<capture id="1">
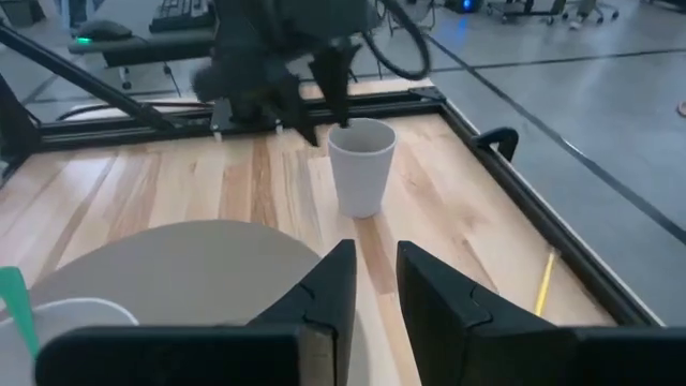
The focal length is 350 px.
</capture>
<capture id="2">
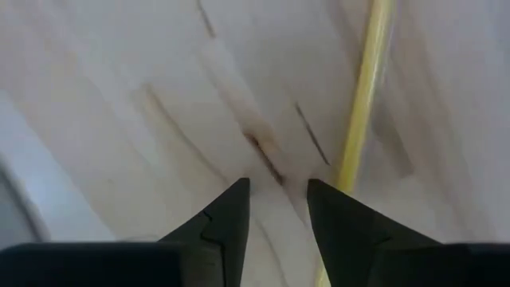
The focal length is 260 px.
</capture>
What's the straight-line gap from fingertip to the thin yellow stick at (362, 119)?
Approx. 4.2 centimetres
